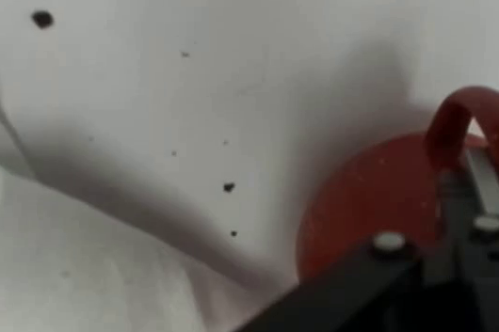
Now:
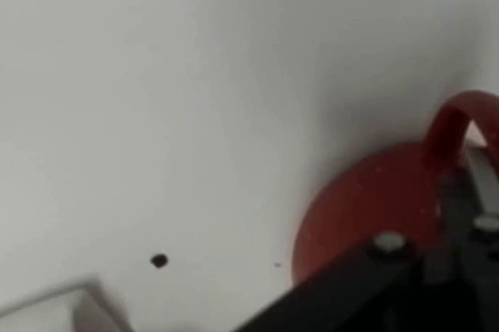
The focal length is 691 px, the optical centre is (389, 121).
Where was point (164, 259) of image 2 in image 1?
[52, 17]
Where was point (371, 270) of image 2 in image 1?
on the gripper
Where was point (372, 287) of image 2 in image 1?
on the gripper
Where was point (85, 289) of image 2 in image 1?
out of view
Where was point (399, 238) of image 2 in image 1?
on the gripper
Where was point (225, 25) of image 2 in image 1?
out of view
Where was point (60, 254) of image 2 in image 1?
out of view
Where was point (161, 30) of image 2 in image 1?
out of view
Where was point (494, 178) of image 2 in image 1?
on the gripper
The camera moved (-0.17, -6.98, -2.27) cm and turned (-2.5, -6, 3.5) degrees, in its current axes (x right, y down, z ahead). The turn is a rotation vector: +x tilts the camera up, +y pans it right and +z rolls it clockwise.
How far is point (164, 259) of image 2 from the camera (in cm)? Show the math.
Match in image 1: (52, 17)
Lens distortion: small
With the camera's turn undone = (52, 17) rotated by (2.5, 6, -3.5) degrees = (129, 9)
Shift in y = 9 - 259 = -250 px
Pixels from centre = 9 - 121 = -112 px
Depth = (focal length · move down - pixels from centre · move ahead) / shift = (691 · (-6.98) - (-112) · (-2.27)) / (-250) = (-4823.18 - 254.24) / (-250) = -5077.42 / (-250) = 20.3 cm
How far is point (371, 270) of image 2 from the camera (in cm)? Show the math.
Match in image 1: it moves with the camera, so can't triangulate
Depth by eye ≈ 11.3 cm
